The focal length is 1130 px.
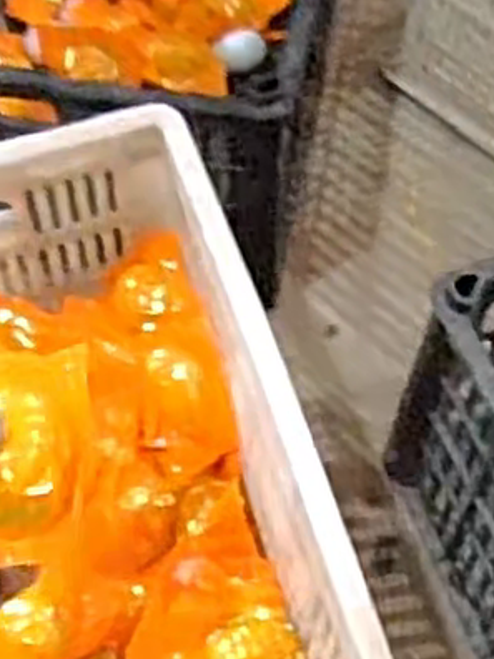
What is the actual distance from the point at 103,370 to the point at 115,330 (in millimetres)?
37

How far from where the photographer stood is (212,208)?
24.95 inches

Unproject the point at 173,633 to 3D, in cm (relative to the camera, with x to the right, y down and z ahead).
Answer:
(-4.1, 16.9, 62.6)

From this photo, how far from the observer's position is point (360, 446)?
85.3cm

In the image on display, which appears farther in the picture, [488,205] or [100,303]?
[488,205]

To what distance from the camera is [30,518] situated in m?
0.446

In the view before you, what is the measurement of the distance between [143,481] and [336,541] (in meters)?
0.203

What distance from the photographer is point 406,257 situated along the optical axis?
957mm

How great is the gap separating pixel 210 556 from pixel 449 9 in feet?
1.686

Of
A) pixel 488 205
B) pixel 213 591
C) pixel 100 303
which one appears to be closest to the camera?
pixel 213 591

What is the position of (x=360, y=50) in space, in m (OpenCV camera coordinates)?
(0.104, -0.259, 1.065)

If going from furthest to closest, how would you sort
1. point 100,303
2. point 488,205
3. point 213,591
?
point 488,205 > point 100,303 > point 213,591

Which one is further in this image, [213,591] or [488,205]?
[488,205]

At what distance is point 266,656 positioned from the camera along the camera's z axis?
613 mm

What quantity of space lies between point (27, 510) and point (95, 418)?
0.275 m

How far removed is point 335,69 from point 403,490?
0.421 m

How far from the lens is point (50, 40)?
98.2 cm

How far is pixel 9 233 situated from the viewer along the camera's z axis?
714 millimetres

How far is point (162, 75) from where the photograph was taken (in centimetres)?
99.5

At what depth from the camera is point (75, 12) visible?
1025mm

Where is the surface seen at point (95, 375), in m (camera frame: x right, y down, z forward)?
(-0.099, 0.030, 0.730)

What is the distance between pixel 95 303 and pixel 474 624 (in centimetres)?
33.9
